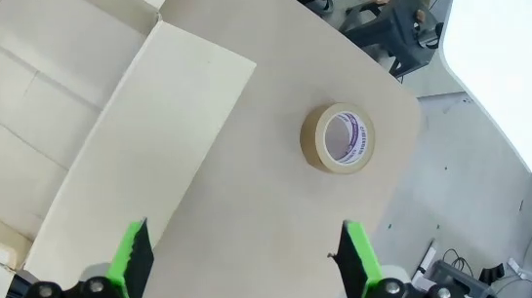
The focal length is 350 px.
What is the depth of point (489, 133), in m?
1.876
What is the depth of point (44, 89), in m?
0.444
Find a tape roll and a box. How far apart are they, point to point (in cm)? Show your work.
Tape roll: pixel (346, 118), depth: about 53.8 cm
Box: pixel (61, 98), depth: about 45.0 cm
Offset in the image plane: about 42.3 cm
Depth offset = 53.8 - 45.0 = 8.8 cm
Straight-line distance = sqrt(offset in the image plane^2 + depth offset^2) = sqrt(42.3^2 + 8.8^2) = 43.2 cm
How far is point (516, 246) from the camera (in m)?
2.016
